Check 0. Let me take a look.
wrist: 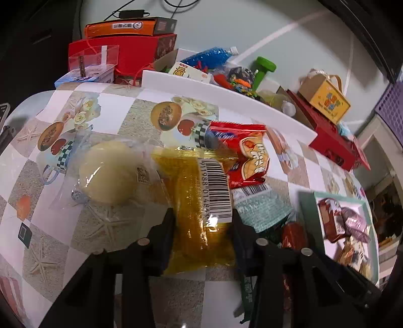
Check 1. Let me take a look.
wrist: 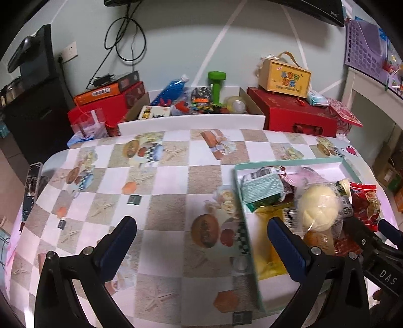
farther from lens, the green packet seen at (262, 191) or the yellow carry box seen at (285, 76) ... The yellow carry box
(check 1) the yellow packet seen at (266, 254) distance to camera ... 16 cm
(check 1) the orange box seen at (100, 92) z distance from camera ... 41 cm
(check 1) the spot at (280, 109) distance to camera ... 41 cm
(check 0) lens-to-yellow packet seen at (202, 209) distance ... 10 cm
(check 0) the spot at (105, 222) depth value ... 11 cm
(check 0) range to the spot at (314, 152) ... 29 cm
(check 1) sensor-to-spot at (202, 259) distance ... 18 cm
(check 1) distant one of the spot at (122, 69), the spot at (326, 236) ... The spot at (122, 69)
